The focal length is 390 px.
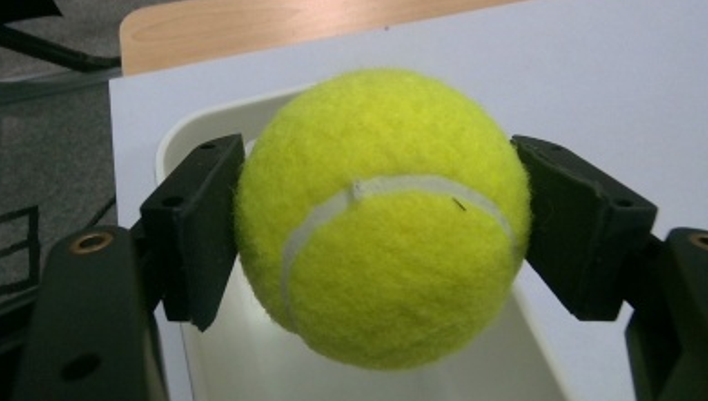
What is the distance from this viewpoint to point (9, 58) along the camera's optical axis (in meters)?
1.118

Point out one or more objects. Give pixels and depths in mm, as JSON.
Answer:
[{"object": "bin", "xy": [265, 360], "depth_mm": 191}]

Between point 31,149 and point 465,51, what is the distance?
1.162 metres

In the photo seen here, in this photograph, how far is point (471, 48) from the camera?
296 mm

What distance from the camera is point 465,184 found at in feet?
0.254

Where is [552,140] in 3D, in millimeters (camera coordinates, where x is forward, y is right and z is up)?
(260, 131, 40)

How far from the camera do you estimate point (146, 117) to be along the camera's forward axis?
0.257m

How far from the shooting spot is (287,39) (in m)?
0.321

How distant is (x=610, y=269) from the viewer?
0.262 ft

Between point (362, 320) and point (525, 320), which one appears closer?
point (362, 320)

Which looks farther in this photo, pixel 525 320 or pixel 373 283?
pixel 525 320

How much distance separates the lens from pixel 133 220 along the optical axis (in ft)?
0.738

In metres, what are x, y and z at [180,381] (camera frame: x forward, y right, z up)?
(0.188, -0.083, -0.087)

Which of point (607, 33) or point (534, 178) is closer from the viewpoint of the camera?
point (534, 178)

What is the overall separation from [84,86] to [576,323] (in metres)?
1.322

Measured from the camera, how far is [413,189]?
7.3 cm

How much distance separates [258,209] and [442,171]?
0.131 feet

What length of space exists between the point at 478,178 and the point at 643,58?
31.1cm
